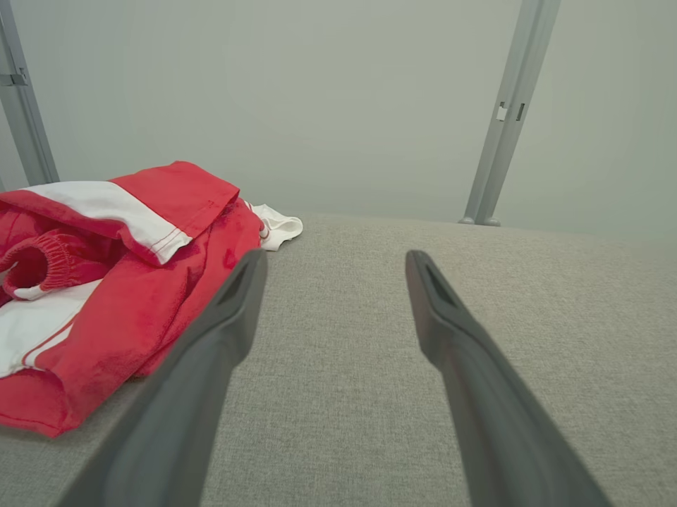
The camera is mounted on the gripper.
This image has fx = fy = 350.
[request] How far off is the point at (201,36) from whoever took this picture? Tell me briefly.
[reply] Estimated at 63.4 centimeters.
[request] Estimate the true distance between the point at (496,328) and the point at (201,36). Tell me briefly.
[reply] My estimate is 70.8 centimeters.
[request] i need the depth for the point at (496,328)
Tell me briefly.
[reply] About 29.8 centimeters.
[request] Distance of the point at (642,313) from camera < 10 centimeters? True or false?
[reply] false
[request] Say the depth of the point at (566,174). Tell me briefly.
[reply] That's 79.3 centimeters.
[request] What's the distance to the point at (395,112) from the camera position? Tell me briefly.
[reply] Estimated at 71.5 centimeters.
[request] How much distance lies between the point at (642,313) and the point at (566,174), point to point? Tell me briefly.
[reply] About 56.5 centimeters, straight-line.
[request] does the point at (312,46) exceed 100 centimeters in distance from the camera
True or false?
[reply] false
